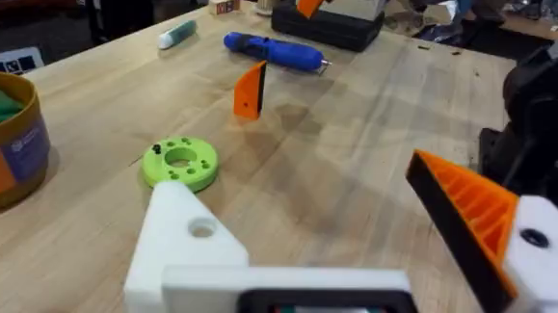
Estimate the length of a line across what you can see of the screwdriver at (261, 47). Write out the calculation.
Actual size ≈ 22.1 cm
Endpoints: (223, 39), (330, 63)
Size in pixels = √((330 - 223)² + (63 - 39)²) = 110 px
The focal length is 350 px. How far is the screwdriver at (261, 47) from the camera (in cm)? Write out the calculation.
Distance from the camera = focal length · actual size / size in pixels = 350 · 22.1 / 110 = 70.3 cm
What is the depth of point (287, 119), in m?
0.537
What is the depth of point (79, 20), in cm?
341.1
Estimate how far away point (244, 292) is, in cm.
9.7
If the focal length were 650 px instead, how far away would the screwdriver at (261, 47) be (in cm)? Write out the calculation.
Distance from the camera = focal length · actual size / size in pixels = 650 · 22.1 / 110 = 130.6 cm
